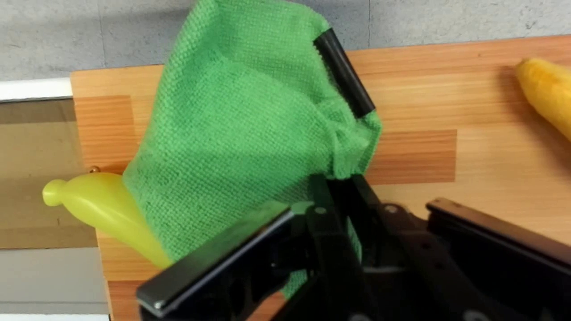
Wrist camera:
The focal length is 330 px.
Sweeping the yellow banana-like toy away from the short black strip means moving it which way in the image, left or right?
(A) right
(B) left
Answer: B
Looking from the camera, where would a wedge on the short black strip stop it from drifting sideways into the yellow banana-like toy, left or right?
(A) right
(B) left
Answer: B
